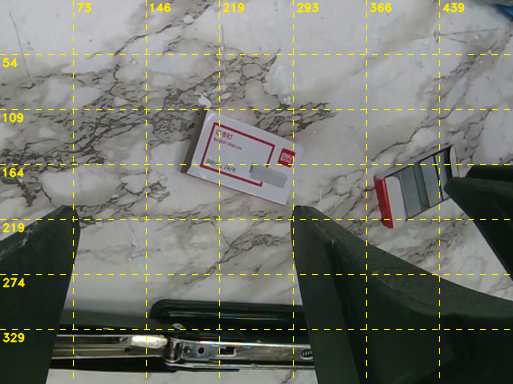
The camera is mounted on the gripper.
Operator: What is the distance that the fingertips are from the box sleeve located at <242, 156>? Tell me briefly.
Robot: About 115 millimetres straight-line.
